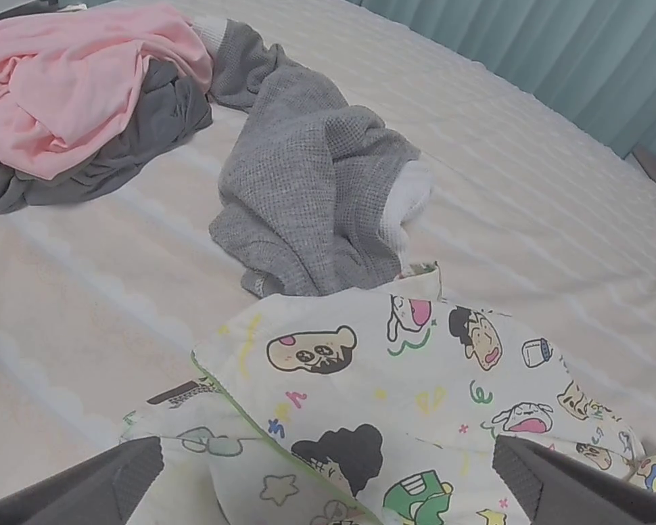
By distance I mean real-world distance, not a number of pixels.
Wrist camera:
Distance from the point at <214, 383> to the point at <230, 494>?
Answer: 6.3 centimeters
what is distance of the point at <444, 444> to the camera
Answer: 20.3 centimeters
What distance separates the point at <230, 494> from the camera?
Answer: 16.2 centimeters
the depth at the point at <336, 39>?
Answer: 65.3 centimeters
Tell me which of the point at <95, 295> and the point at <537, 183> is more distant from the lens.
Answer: The point at <537, 183>
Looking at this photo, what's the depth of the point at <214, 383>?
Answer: 19.3 centimeters
